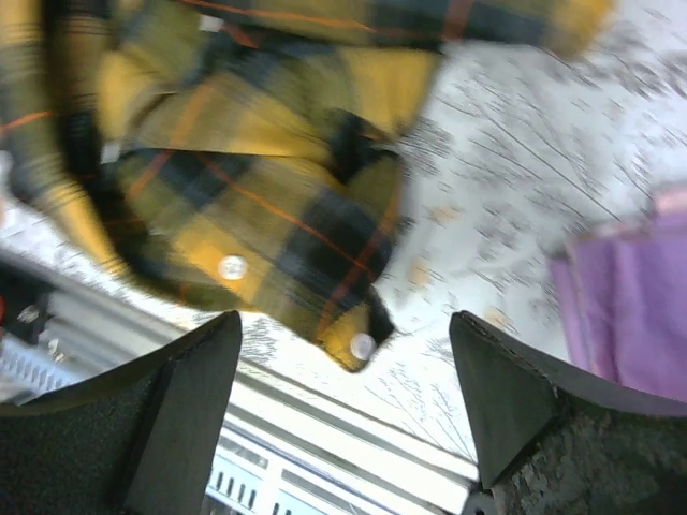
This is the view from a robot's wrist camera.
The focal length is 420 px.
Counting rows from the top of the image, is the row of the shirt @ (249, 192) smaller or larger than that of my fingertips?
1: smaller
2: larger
1
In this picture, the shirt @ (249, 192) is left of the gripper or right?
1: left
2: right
1
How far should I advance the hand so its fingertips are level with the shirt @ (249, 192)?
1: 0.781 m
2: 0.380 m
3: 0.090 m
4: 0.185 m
3
